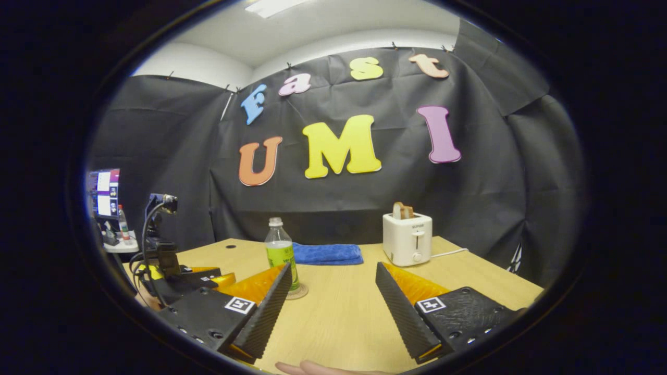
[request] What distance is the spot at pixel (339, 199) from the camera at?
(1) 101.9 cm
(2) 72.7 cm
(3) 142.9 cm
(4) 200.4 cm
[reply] 2
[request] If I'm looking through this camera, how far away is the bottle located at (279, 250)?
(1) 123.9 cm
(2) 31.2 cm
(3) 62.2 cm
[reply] 2
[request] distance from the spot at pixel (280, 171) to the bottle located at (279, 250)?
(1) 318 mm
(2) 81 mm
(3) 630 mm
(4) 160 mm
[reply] 3
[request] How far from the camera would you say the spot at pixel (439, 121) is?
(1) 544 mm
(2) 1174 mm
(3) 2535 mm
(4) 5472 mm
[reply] 1
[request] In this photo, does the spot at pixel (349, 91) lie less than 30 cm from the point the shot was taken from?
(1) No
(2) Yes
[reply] 1
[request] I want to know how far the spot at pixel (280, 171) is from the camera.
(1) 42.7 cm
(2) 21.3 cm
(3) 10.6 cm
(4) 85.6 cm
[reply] 4
